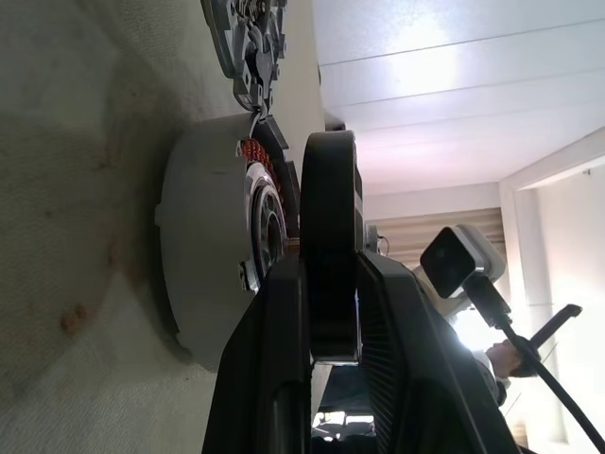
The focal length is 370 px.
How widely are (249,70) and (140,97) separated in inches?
1.27

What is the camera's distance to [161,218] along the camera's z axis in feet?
0.338

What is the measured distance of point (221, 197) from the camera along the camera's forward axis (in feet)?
0.341

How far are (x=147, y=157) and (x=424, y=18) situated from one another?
104.4cm

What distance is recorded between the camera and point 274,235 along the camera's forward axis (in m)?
0.147

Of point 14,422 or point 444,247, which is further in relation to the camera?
point 444,247

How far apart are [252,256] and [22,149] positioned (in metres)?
0.061

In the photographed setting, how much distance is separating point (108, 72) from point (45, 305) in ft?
0.188

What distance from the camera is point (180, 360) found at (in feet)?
0.389

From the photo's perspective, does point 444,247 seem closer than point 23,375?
No

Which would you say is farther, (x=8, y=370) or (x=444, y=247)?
(x=444, y=247)

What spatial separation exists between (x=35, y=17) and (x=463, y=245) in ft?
0.847

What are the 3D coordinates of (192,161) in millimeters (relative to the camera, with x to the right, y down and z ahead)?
(-33, -20, 109)

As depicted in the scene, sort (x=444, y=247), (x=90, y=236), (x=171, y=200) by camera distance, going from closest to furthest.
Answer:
(x=90, y=236), (x=171, y=200), (x=444, y=247)

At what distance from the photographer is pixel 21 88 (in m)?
0.065

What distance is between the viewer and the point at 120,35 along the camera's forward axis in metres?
0.094

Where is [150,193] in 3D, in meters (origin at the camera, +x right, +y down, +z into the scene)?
(-0.045, -0.010, 0.108)

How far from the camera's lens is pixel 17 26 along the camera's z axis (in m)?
0.065

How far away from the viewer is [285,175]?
0.615ft

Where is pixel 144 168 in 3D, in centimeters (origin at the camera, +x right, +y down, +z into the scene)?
(-4.5, -1.7, 10.5)

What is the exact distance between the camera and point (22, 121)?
0.214 feet

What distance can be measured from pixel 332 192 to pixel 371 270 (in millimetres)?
28

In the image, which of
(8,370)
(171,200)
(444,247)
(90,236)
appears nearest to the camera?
(8,370)
